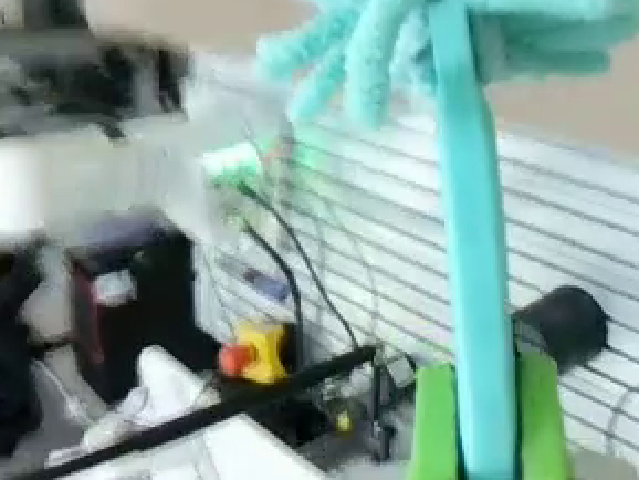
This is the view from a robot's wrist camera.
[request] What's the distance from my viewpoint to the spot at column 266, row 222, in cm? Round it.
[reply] 108
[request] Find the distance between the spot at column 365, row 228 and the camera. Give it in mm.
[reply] 952
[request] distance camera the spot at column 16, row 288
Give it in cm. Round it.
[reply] 264
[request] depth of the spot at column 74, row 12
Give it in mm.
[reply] 2801
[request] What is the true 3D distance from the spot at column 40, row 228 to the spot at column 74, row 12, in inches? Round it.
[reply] 86
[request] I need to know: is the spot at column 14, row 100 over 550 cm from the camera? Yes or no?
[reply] no
